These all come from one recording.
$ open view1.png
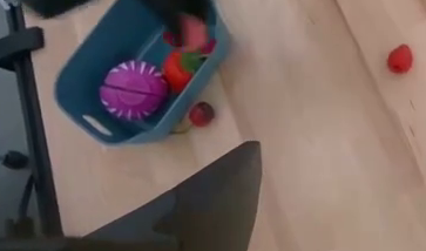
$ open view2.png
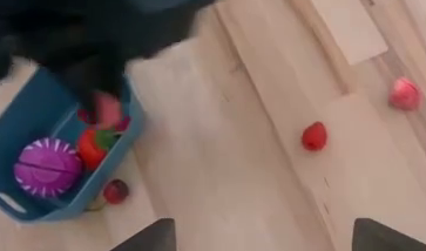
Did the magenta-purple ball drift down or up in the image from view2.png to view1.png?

up

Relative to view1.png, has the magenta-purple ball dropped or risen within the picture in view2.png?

dropped

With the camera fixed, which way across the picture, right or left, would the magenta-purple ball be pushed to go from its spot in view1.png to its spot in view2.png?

left

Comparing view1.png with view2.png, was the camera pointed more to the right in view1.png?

no

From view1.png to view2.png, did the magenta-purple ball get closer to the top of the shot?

no

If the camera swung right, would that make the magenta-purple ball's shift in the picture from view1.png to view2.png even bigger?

yes

